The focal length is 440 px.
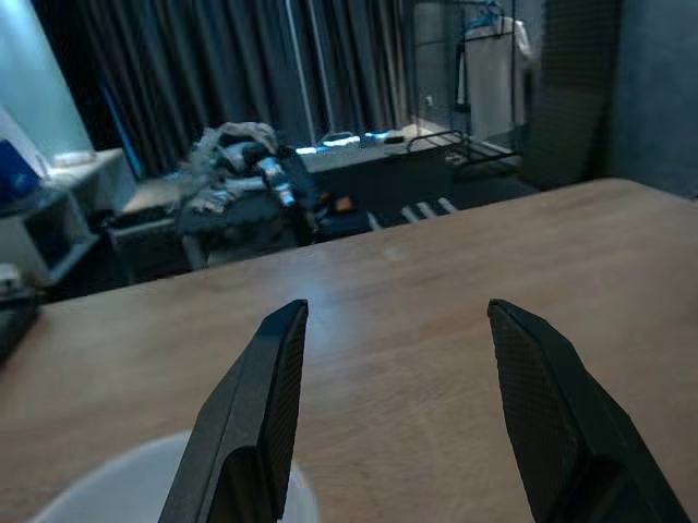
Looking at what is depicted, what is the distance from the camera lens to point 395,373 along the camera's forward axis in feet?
1.281

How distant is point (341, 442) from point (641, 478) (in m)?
0.287

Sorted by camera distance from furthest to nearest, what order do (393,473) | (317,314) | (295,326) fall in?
(317,314) > (393,473) > (295,326)

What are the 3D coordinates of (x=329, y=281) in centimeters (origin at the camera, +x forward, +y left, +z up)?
(53.9, 2.4, -3.1)

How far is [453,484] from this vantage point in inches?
11.09

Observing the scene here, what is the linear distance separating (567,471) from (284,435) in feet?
0.154

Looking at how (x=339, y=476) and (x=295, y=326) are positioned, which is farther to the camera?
(x=339, y=476)

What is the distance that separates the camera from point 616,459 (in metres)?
0.063

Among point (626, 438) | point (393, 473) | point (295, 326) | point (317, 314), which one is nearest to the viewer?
point (626, 438)

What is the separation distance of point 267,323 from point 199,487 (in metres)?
0.035

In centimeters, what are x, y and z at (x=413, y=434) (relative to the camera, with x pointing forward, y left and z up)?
(32.5, -4.7, -13.1)

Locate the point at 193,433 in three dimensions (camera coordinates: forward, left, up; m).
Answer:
(0.071, 0.025, -0.029)

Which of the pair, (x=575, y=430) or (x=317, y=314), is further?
(x=317, y=314)

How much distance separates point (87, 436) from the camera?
368 mm

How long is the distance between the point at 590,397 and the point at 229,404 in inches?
2.31

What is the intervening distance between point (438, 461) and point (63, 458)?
0.289 metres

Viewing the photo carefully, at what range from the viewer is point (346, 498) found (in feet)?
0.921

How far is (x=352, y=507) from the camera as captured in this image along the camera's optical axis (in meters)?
0.275

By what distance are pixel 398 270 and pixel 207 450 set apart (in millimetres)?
481

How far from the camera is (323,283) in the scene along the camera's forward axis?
1.752ft

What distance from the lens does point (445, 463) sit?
29.7cm

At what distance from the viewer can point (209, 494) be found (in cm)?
6.1

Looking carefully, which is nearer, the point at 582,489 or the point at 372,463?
the point at 582,489
